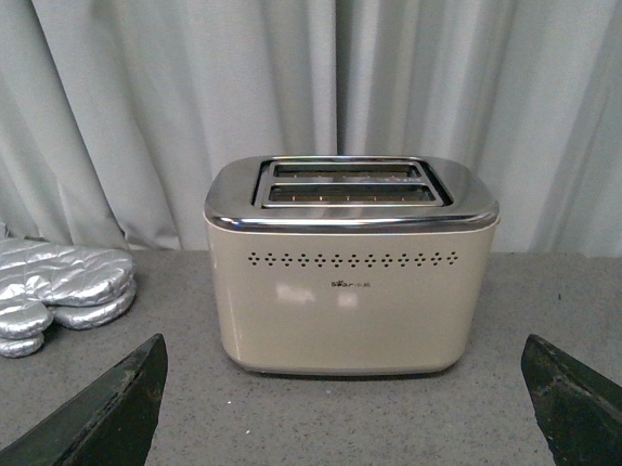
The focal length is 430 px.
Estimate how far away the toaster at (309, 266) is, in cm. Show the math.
Actual size ≈ 23.2 cm
Endpoints: (212, 266), (484, 266)
Size in pixels = 484 − 212 = 272 px
Depth = focal length × actual size ÷ size in pixels = 430 × 23.2 ÷ 272 = 36.7 cm
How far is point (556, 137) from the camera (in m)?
0.547
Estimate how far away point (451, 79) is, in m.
0.525
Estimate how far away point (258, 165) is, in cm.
43.6
